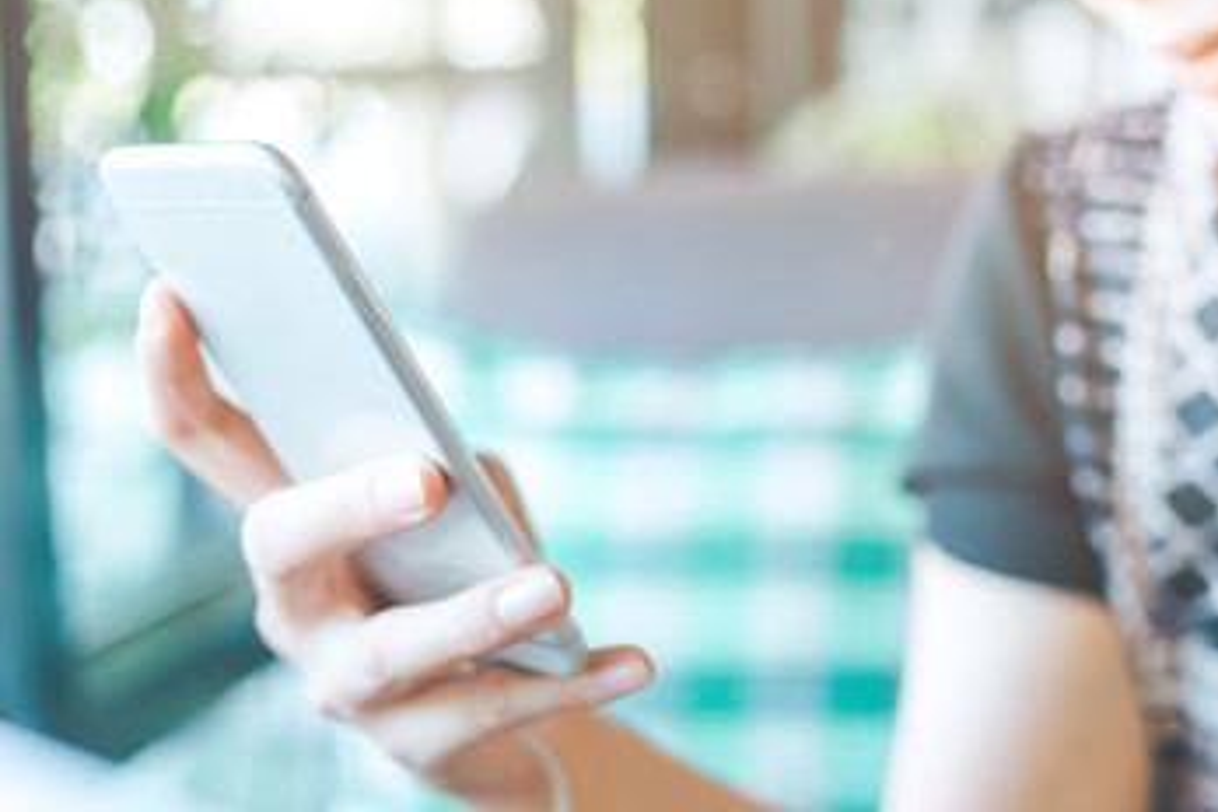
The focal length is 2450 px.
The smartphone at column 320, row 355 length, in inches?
Roughly 5.2 in.
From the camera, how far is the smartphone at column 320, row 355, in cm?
Roughly 50.1 cm.
